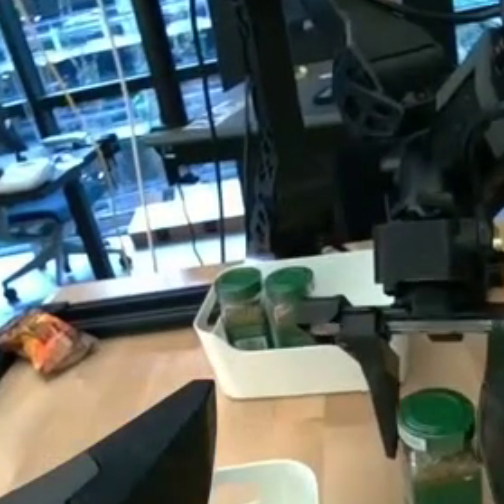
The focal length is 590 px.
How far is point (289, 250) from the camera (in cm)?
65.9
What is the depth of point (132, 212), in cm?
327.4
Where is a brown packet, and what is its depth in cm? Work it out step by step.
Pixel: (40, 336)
Opposite edges: (31, 359), (56, 317)
Span in the image = √((56 - 31)² + (359 - 317)²) = 49 px
True span ≈ 5.7 cm
Depth = focal length × true span / span in the image = 590 × 5.7 / 49 = 68.6 cm
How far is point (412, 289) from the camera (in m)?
0.350
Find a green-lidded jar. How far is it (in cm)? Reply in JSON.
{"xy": [438, 410], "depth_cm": 34.0}
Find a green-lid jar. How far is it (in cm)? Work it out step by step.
Pixel: (288, 284)
Opposite edges: (289, 268), (289, 345)
Span in the image = 345 - 268 = 77 px
True span ≈ 7.1 cm
Depth = focal length × true span / span in the image = 590 × 7.1 / 77 = 54.4 cm
